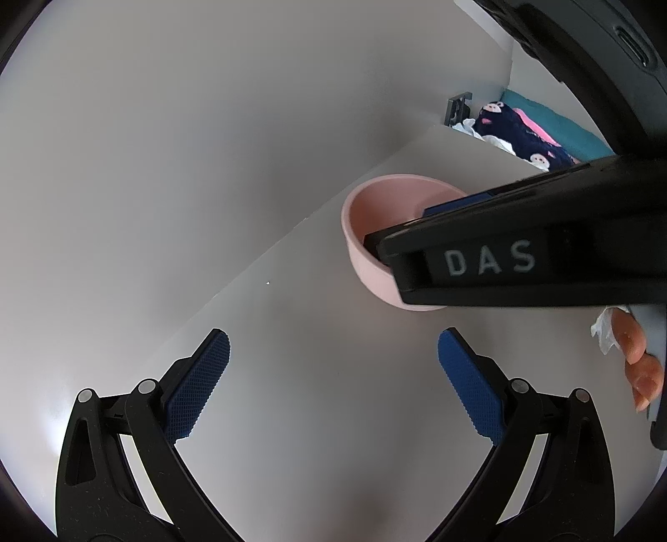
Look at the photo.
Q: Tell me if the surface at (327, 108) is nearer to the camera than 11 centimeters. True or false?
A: False.
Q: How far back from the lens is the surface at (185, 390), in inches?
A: 3 inches.
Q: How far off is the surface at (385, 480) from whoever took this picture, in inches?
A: 4 inches.
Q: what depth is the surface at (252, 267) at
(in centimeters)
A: 18 centimeters.
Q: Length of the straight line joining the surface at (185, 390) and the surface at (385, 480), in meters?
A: 0.10 meters.
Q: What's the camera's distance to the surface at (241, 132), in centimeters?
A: 12 centimeters.
